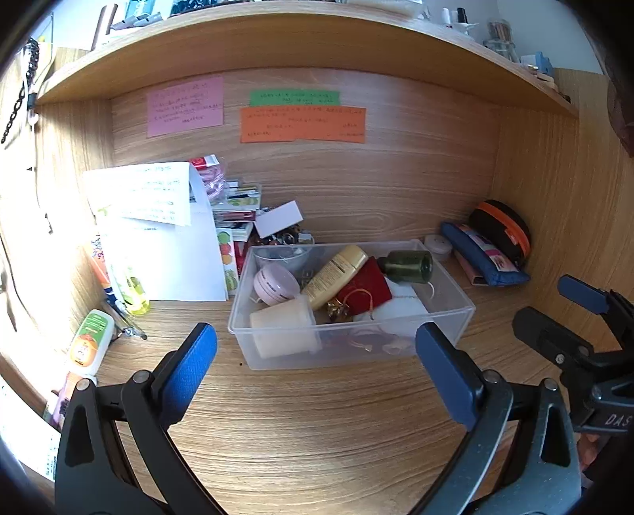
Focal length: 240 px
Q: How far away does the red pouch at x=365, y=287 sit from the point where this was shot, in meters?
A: Maybe 0.300 m.
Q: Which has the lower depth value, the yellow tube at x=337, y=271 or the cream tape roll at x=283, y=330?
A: Closer: the cream tape roll
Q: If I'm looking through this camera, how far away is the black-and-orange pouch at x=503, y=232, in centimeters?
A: It's roughly 34.7 cm from the lens.
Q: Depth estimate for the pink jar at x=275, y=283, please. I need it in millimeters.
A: Its depth is about 295 mm.
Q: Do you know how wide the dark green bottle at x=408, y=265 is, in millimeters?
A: About 41 mm.
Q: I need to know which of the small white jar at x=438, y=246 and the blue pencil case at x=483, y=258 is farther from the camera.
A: The small white jar.
